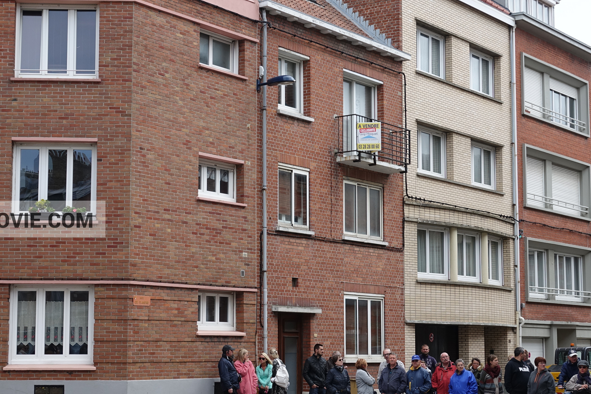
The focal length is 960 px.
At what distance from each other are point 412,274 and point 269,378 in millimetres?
7709

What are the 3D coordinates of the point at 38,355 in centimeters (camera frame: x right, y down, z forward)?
(-483, 299, 1776)

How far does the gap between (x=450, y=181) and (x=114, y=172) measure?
1248 centimetres

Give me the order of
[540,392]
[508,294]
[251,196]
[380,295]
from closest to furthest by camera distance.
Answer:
[540,392]
[251,196]
[380,295]
[508,294]

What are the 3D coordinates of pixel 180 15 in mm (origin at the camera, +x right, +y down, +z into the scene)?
(-2344, -3694, 19548)

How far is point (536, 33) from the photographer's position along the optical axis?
33200 millimetres

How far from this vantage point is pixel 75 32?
18670mm

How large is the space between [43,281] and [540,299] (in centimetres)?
1911

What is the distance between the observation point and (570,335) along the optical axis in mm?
33417

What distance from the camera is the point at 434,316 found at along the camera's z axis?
86.4 ft

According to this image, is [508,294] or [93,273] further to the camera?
[508,294]

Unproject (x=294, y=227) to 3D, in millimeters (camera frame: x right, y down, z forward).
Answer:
(-23, 709, 22104)

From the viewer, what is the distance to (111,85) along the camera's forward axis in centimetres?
1833

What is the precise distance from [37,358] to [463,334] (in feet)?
48.0

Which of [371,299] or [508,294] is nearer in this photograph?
[371,299]

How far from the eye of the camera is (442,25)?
28263 millimetres

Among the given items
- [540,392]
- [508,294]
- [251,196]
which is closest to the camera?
[540,392]

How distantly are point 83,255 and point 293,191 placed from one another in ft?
19.9

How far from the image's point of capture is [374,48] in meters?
24.9

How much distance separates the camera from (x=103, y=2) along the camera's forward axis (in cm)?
1850

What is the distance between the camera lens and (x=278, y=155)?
858 inches

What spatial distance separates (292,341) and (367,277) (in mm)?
3015
